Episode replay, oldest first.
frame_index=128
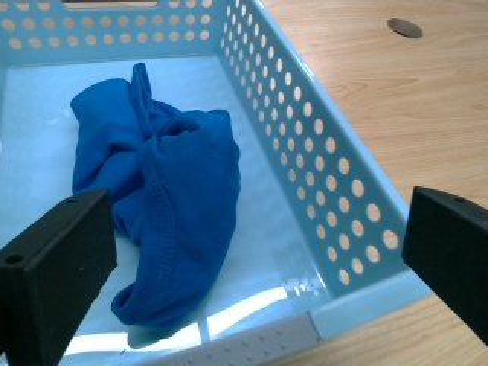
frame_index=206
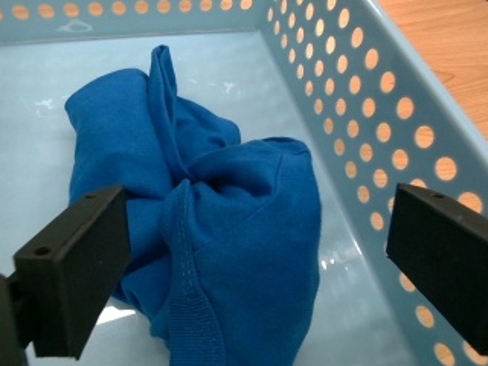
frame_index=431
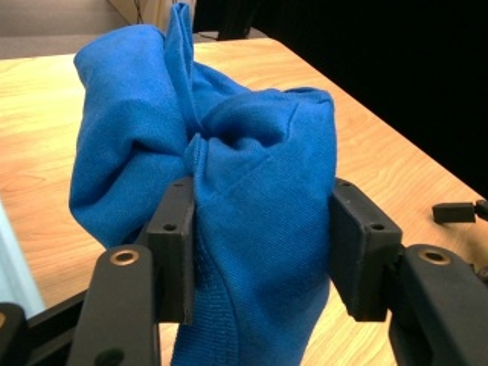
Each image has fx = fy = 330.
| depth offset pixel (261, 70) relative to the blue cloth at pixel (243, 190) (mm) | 456 |
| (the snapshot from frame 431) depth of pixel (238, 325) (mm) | 80 |
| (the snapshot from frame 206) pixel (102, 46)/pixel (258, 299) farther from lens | pixel (102, 46) |
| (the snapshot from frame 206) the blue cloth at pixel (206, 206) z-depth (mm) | 97 |
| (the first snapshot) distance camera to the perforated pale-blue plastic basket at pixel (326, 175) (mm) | 195 |
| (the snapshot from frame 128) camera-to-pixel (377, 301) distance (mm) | 124 |
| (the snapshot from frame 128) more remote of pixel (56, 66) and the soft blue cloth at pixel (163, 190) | pixel (56, 66) |
